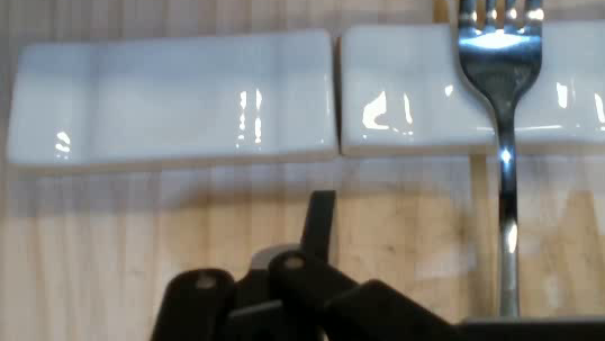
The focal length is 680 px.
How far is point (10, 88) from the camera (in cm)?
23.9
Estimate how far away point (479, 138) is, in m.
0.217
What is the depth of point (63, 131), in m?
0.217
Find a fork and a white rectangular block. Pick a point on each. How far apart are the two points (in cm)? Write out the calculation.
Fork: at (500, 57), depth ≈ 21.3 cm
White rectangular block: at (245, 97), depth ≈ 21.9 cm
Offset in the image plane ≈ 8.2 cm
Depth offset = 21.9 − 21.3 = 0.6 cm
Straight-line distance = √(offset in the image plane² + depth offset²) = √(8.2² + 0.6²) = 8.2 cm
